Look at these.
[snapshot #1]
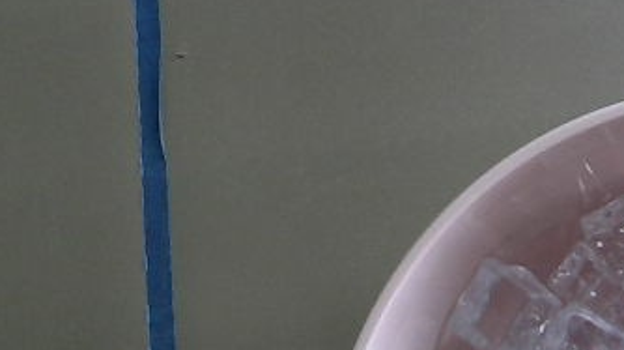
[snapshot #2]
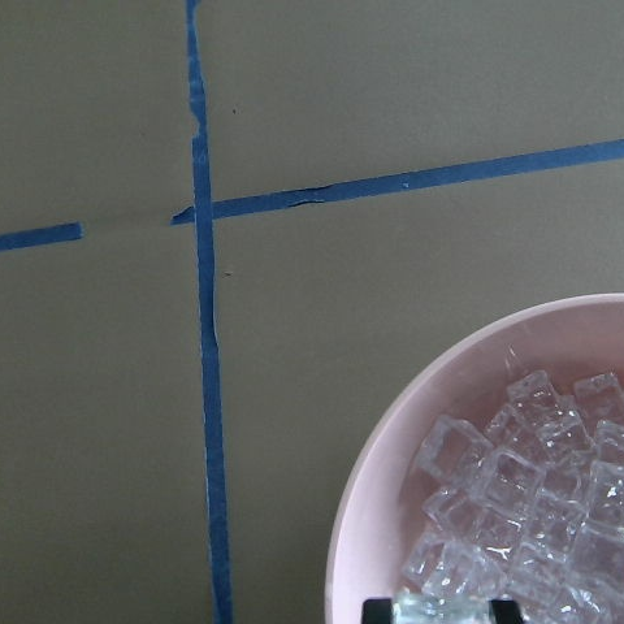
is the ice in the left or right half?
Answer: right
